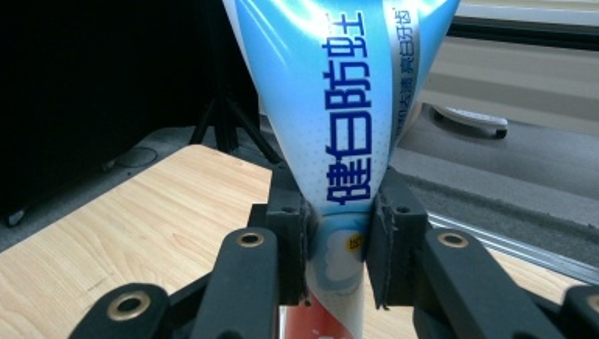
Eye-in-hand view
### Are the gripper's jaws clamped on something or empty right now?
They are clamped on something, squeezing it between them.

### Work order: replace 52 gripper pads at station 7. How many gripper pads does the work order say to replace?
The work order says to replace 52 gripper pads.

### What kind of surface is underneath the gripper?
It is a light wood-grain tabletop.

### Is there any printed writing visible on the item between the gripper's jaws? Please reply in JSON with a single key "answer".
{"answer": "yes"}

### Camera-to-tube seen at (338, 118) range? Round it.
0.07 m

